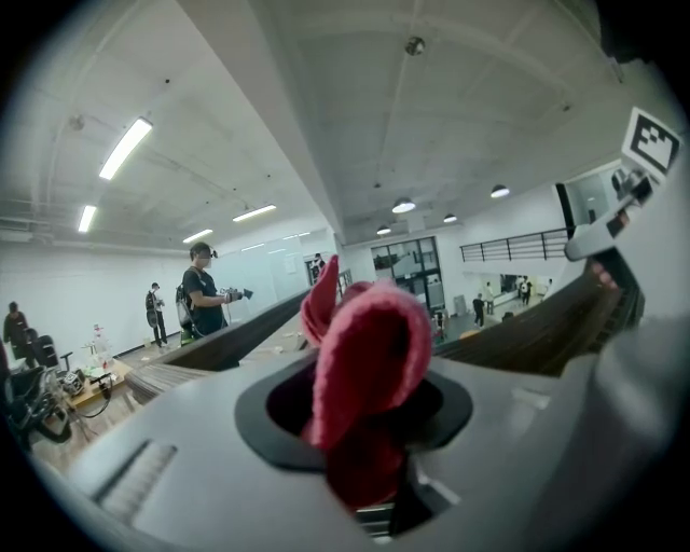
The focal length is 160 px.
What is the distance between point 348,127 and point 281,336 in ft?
13.85

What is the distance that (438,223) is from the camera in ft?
23.33

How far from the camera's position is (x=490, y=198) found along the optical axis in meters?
4.58

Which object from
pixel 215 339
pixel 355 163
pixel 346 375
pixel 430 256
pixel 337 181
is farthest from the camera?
pixel 430 256

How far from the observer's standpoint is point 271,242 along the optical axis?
4.71 m

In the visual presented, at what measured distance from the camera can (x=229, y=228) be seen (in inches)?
186.64

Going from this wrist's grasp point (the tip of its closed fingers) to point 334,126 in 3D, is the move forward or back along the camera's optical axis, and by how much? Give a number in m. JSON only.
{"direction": "forward", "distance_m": 2.325}

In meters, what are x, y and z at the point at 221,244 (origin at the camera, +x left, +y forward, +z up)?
(4.286, 4.755, 0.797)

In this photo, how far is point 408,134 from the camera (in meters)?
2.82

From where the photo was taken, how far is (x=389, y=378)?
0.288 ft

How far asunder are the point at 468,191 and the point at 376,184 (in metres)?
4.92

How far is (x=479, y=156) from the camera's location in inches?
133.02

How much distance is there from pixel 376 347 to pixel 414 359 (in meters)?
0.03

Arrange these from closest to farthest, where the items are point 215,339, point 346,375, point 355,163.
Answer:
point 346,375 → point 215,339 → point 355,163

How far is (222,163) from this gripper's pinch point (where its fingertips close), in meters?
4.10

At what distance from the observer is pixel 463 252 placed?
7.17 m

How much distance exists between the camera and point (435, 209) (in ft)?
22.70

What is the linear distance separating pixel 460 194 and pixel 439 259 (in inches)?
128.18

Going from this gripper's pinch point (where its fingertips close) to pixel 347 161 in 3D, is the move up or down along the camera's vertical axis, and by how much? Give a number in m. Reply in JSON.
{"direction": "up", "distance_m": 2.659}

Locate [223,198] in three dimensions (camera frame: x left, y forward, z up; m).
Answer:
(3.392, 3.671, 1.905)

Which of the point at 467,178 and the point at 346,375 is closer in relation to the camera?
the point at 346,375

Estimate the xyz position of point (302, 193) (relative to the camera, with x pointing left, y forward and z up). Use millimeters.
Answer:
(1299, 4527, 2221)

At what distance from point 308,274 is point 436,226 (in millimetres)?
6466

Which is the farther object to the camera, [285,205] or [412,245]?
[412,245]

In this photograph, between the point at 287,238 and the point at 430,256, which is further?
the point at 430,256

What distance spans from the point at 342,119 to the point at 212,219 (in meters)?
4.89

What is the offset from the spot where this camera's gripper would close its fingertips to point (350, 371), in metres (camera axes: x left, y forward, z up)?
(0.005, -0.025, -0.008)
